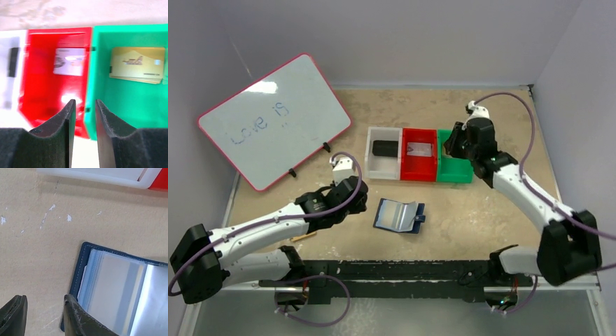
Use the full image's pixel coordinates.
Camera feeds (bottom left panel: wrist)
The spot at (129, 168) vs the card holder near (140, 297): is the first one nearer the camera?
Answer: Yep
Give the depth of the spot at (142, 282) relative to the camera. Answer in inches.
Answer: 10.4 in
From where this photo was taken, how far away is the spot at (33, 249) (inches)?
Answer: 8.9 in
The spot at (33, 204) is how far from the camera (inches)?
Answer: 8.8 in
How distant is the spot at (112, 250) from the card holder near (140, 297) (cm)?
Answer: 6.5 cm
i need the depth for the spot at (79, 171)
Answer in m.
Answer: 0.209 m
